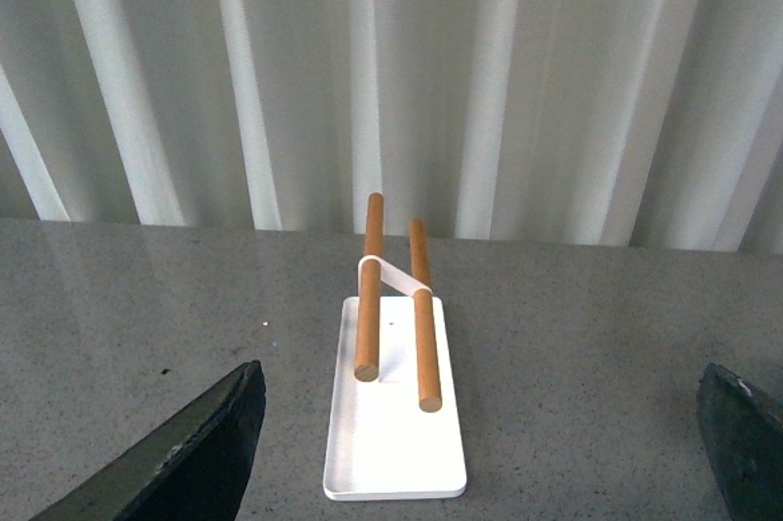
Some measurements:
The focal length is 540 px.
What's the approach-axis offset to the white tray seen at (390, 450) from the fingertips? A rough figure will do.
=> About 0.22 m
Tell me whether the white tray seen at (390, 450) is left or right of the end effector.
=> Left
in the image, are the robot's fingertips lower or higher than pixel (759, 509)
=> Higher
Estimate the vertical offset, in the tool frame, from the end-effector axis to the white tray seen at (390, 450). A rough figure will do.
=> 0.27 m down
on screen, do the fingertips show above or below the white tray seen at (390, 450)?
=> Above
